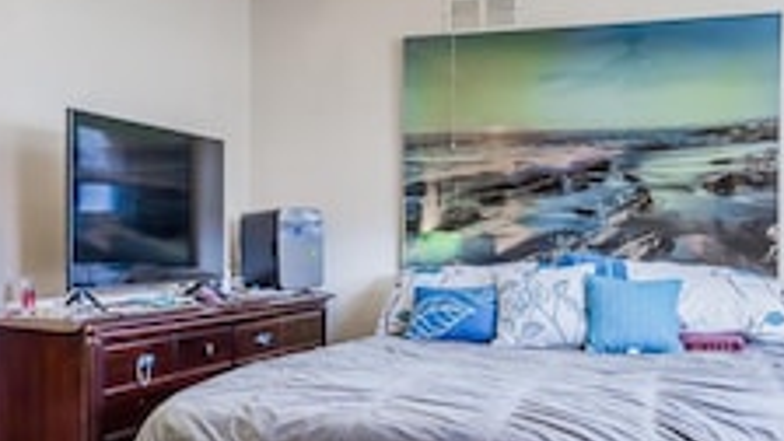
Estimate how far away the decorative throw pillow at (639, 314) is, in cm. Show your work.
Edges: (585, 314), (680, 314)
True size: about 34.3 cm
Size in the image = 680 - 585 = 95 px
Focal length: about 950 px
Distance from the camera = focal length * true size / size in the image = 950 * 34.3 / 95 = 343.0 cm
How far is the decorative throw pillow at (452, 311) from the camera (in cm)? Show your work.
Edges: (408, 312), (498, 316)
True size: about 34.8 cm
Size in the image = sqrt((498 - 408)^2 + (316 - 312)^2) = 90 px
Distance from the camera = focal length * true size / size in the image = 950 * 34.8 / 90 = 367.3 cm
